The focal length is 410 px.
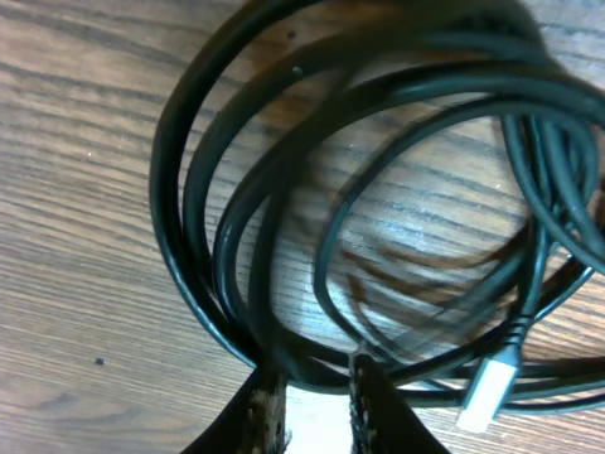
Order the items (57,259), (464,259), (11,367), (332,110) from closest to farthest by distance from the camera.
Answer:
(332,110)
(464,259)
(57,259)
(11,367)

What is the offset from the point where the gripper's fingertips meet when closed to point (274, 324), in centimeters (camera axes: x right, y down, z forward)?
(-1.3, -0.2, 4.0)

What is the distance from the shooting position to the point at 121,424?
8.06 inches

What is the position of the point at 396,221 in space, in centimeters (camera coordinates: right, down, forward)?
(2.6, -0.2, 11.1)

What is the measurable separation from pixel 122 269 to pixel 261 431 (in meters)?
0.095

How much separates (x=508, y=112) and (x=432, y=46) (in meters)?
0.022

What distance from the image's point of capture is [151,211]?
10.4 centimetres

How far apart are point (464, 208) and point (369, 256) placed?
3.0 centimetres

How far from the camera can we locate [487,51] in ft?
0.262

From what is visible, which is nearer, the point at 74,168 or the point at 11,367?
the point at 74,168

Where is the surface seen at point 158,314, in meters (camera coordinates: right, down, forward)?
(-0.052, 0.032, 0.151)

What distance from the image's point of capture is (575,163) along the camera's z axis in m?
0.090

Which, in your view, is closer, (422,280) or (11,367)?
(422,280)

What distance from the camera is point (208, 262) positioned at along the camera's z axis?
0.112 meters

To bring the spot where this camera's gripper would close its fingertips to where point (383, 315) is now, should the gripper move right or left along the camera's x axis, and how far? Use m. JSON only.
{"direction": "right", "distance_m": 0.022}

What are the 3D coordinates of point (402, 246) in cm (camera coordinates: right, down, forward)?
(2.9, 0.6, 11.5)

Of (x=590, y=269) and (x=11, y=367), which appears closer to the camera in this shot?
(x=590, y=269)

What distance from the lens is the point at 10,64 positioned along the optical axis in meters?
0.104

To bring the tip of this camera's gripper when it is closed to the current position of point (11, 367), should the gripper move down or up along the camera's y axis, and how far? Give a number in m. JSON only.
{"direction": "down", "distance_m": 0.029}

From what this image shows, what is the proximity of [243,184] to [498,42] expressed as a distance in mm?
64

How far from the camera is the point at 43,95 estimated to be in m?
0.107

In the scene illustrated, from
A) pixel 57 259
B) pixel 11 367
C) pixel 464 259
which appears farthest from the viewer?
pixel 11 367

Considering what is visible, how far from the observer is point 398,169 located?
0.335 feet

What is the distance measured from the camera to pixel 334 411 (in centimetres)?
16.9

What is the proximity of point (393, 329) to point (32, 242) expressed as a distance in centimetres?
12.3

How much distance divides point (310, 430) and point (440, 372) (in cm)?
7.8

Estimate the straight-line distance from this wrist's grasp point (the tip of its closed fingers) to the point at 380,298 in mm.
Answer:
39
